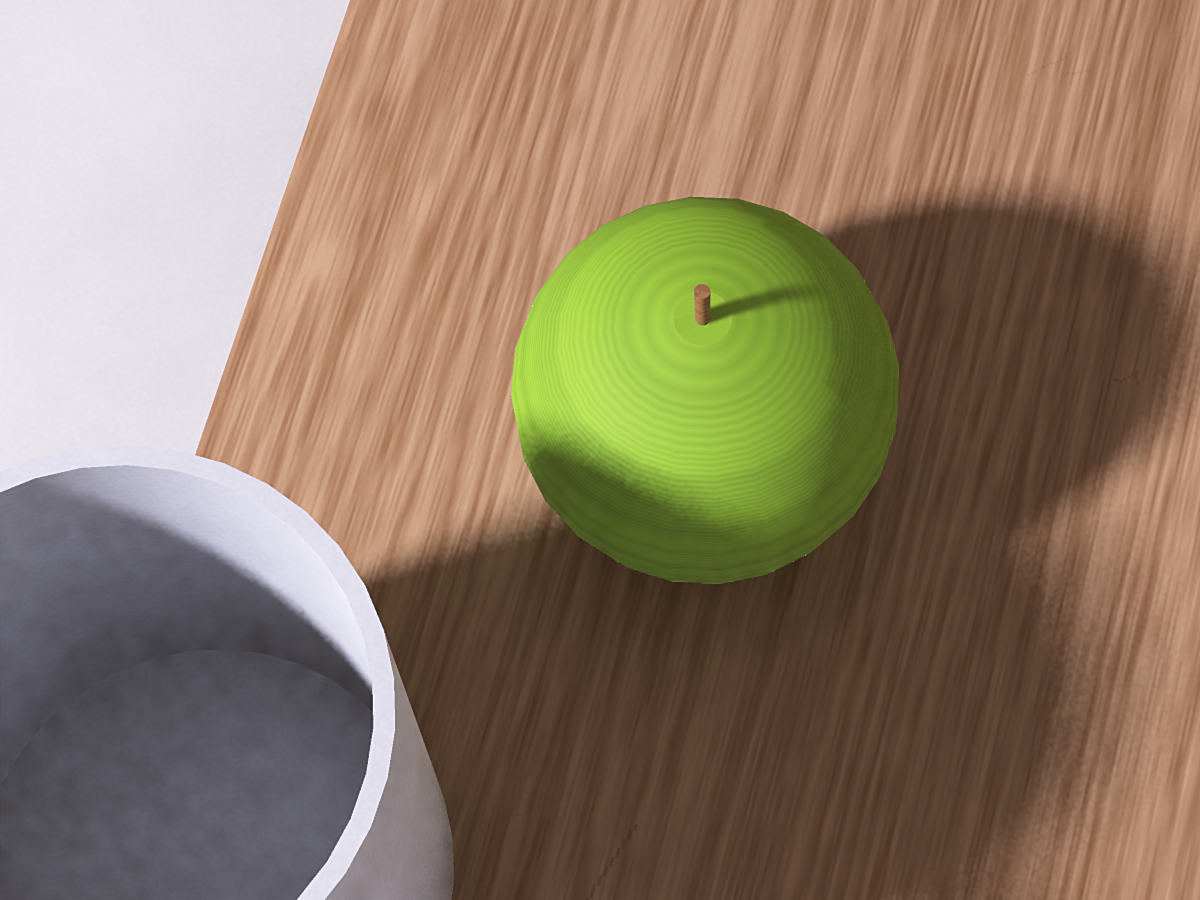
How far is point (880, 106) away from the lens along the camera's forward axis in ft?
1.80

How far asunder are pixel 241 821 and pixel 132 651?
34 mm

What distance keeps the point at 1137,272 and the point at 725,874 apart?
13.1cm

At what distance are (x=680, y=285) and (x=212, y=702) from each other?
109 mm

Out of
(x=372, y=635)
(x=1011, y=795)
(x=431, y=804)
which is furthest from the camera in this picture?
(x=1011, y=795)

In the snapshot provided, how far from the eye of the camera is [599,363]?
18.59 inches

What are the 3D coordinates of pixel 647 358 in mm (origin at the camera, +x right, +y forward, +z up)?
(7, 469, 14)

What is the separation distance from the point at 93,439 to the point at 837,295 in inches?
5.49

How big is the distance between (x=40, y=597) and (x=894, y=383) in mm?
140

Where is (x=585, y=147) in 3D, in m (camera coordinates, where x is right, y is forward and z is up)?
(-0.003, 0.547, 0.055)

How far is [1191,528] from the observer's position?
516 millimetres

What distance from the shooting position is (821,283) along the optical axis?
0.48 meters

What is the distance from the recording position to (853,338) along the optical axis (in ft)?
1.56

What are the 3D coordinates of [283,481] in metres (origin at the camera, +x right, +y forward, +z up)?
(-0.055, 0.526, -0.005)

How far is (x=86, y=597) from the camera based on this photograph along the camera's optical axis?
1.563 ft

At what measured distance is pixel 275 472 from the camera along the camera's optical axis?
1.729ft

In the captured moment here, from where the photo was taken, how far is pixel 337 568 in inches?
16.67

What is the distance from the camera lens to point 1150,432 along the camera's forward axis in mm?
522

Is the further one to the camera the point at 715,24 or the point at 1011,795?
the point at 715,24

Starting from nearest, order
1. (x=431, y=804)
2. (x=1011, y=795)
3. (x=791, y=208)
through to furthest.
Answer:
1. (x=431, y=804)
2. (x=1011, y=795)
3. (x=791, y=208)

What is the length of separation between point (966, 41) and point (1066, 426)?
0.08m

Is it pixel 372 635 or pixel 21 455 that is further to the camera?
pixel 21 455
